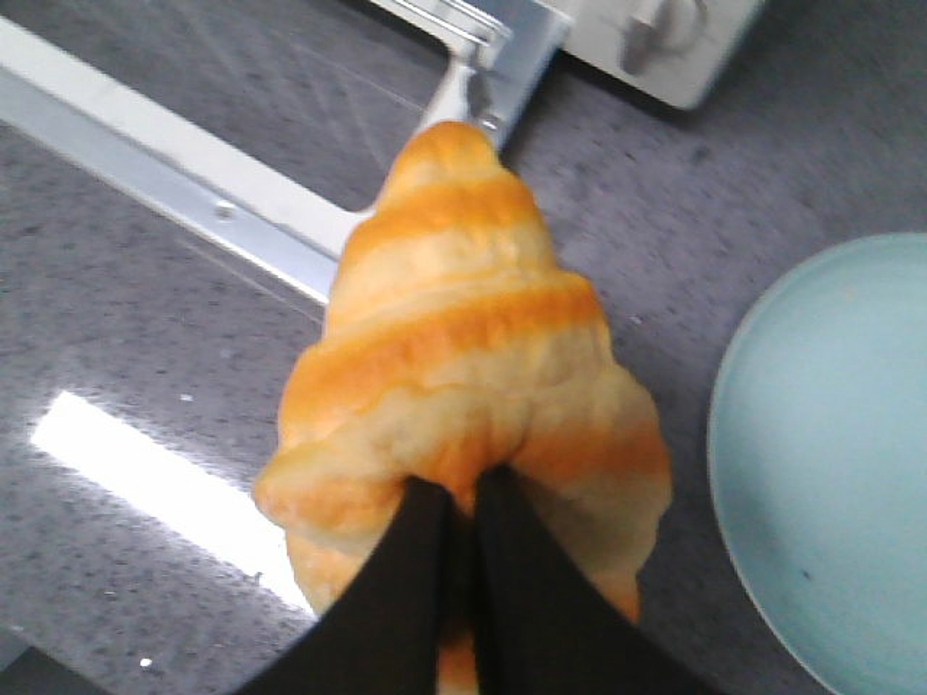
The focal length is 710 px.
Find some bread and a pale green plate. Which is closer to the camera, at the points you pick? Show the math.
Bread: at (461, 361), depth ≈ 11.9 cm
Pale green plate: at (819, 404), depth ≈ 32.1 cm
Compare the depths: 11.9 < 32.1
Closer: bread
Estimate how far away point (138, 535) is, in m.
0.301
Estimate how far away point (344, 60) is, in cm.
35.1
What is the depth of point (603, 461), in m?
0.125
